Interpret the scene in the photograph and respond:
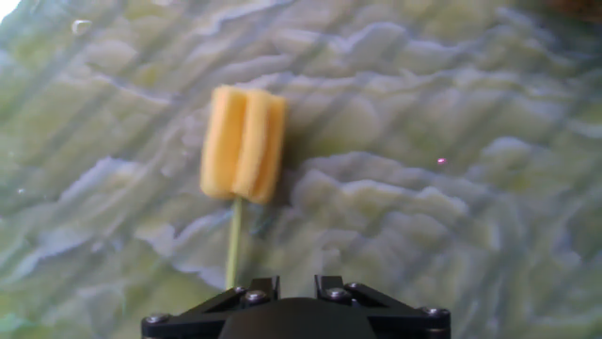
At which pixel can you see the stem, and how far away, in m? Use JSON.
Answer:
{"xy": [231, 246], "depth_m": 0.285}

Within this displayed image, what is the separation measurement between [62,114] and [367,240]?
0.770ft

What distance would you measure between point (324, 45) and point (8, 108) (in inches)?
9.09

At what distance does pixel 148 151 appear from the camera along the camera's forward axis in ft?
0.995

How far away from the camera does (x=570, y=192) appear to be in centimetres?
30.1

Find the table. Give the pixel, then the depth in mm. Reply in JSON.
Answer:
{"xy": [451, 207], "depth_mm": 301}

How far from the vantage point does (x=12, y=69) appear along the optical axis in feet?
1.003

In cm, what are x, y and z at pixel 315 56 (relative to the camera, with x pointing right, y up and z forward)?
(0.8, 7.8, 30.5)

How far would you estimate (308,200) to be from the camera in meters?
0.302

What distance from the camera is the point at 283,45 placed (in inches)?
12.03

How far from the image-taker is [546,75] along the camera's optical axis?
304 mm

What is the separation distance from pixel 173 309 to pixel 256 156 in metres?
0.129

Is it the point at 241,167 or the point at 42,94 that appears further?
the point at 42,94

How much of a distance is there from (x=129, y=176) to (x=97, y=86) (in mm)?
69

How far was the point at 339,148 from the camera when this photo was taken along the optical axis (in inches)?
11.91

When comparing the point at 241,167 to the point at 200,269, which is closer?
the point at 241,167

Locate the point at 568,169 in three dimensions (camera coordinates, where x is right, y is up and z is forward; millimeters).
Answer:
(187, -2, 302)

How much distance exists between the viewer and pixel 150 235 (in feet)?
0.989
